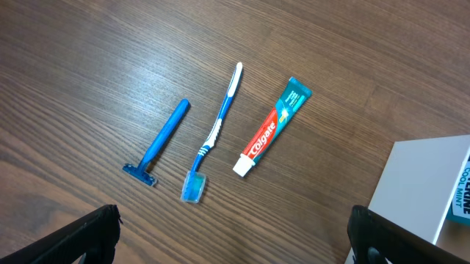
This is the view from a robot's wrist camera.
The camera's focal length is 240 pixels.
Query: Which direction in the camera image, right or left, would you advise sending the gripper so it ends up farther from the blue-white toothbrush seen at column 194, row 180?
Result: Right
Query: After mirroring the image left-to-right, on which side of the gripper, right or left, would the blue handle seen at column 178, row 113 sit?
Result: Right
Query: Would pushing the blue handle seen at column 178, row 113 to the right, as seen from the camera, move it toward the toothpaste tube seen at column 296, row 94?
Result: Yes
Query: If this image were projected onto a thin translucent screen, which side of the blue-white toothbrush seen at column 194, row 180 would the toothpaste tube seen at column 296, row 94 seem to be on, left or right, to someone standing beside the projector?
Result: Right
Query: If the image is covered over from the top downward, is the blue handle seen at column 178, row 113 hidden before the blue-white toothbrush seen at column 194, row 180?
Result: Yes
